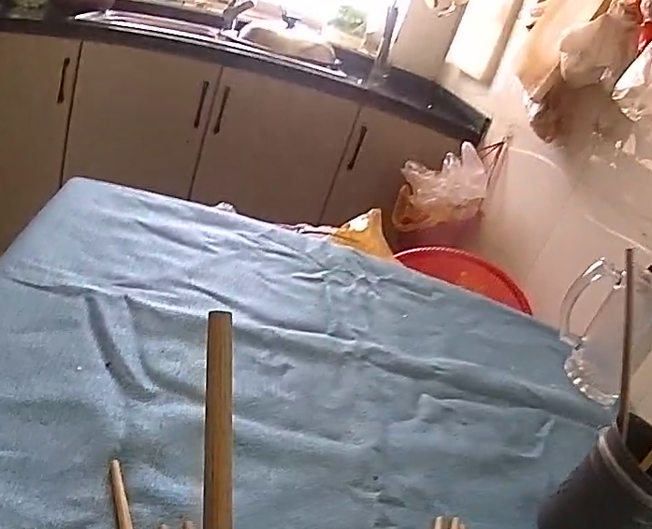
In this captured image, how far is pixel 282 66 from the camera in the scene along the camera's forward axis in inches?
56.70

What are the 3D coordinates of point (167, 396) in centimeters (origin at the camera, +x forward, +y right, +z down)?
(35.2, -10.1, 8.4)

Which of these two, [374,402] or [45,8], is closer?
[374,402]

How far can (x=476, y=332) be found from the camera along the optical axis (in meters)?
0.612

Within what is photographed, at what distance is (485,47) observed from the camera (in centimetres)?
158.9

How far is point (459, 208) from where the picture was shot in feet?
4.562

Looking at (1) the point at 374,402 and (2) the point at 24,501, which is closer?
(2) the point at 24,501

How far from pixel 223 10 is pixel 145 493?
1.804m

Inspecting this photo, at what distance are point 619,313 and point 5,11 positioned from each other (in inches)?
63.62

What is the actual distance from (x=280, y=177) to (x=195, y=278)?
3.646 ft

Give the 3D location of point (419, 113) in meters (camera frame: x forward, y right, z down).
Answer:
(1.523, 0.260, -0.417)

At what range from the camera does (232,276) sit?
519mm

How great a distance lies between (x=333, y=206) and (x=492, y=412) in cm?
117.9

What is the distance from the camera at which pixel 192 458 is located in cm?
31.4

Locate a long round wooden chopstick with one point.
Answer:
[216,429]

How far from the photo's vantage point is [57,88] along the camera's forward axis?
1379mm

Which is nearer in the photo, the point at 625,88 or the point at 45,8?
the point at 625,88

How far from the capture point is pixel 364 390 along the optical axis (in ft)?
1.443
